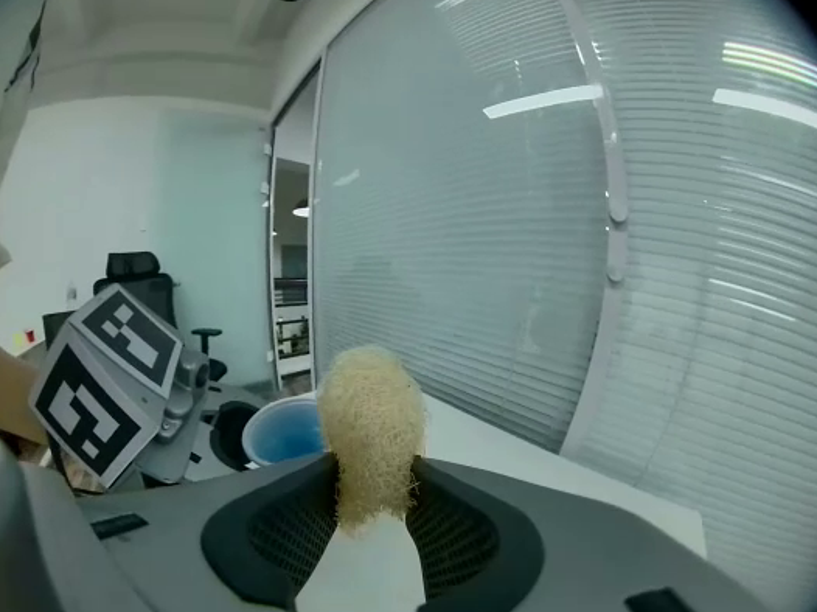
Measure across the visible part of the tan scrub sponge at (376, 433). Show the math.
Real size ~ 4.5 cm
Edge pixels: (327, 443), (425, 425)
Size in the image = sqrt((425 - 327)**2 + (443 - 425)**2) = 100 px
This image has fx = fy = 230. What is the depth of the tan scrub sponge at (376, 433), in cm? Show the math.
Distance = focal length * real size / size in the image = 230 * 4.5 / 100 = 10.3 cm
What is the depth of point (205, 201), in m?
1.305
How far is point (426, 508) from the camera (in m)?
0.083
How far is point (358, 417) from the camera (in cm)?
9.8
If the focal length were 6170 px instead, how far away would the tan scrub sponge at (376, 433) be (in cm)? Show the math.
Distance = focal length * real size / size in the image = 6170 * 4.5 / 100 = 277.6 cm
